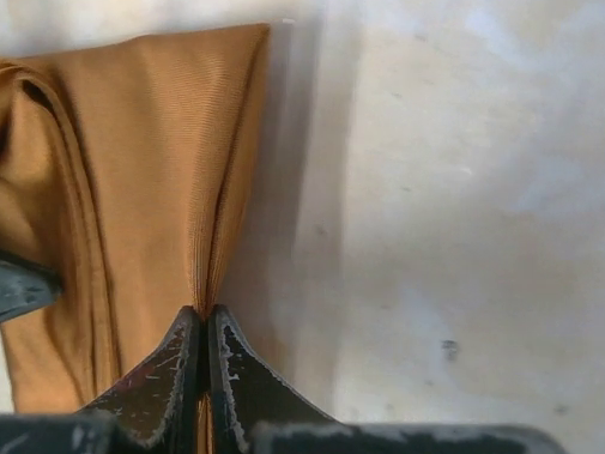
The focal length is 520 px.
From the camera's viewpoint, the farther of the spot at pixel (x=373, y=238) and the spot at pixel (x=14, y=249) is the spot at pixel (x=14, y=249).
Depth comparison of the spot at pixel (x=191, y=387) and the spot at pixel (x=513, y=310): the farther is the spot at pixel (x=513, y=310).
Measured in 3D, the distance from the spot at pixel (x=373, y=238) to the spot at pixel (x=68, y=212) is 12.2 cm.
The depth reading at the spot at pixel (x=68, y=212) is 19.2 cm.
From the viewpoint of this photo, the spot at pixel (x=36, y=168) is 19.1 cm away.
